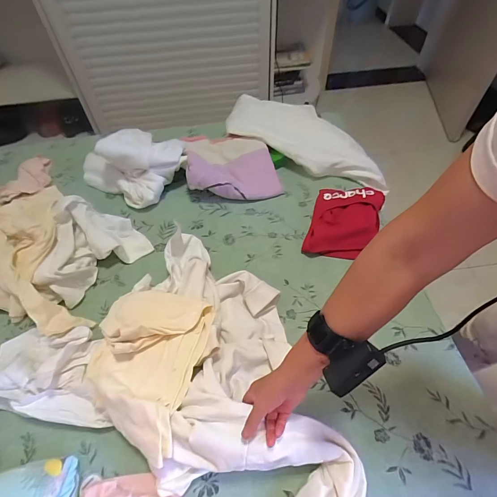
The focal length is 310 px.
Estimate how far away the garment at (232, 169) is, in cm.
98.6
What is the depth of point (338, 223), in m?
0.790
